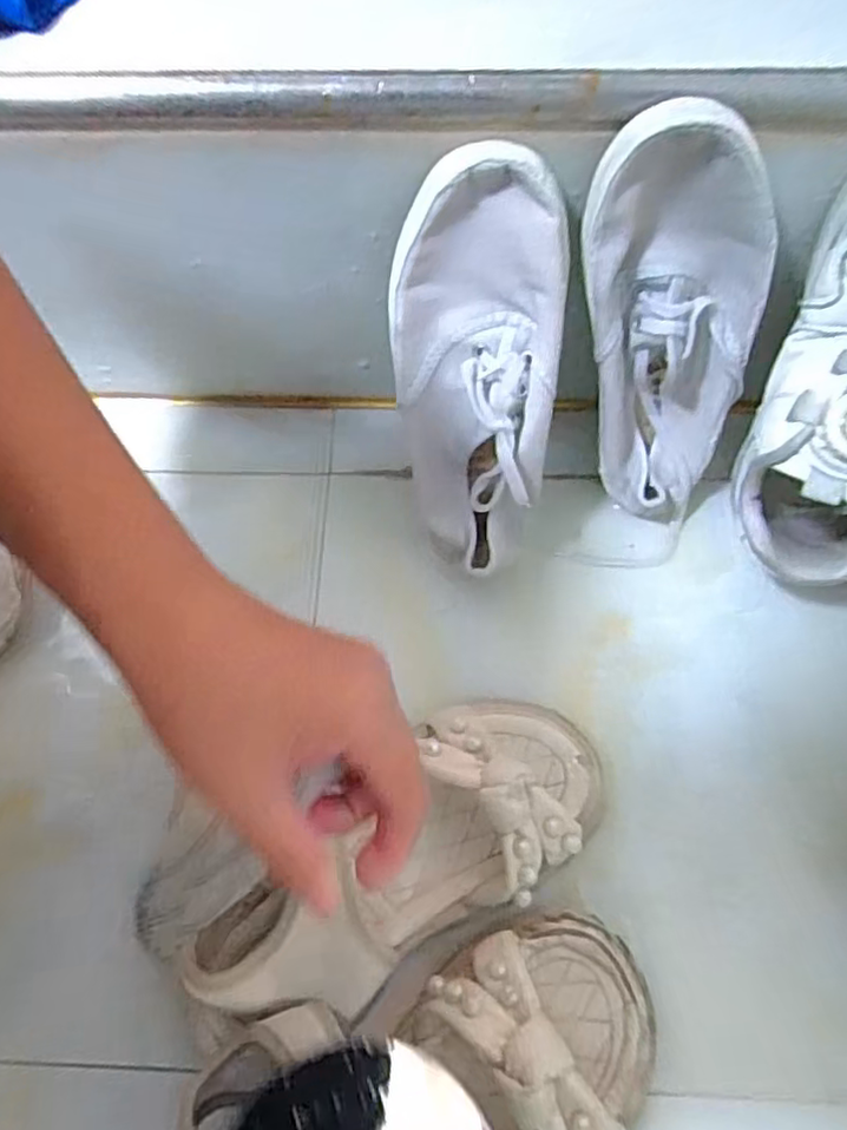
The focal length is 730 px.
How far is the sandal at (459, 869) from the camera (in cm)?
32.4
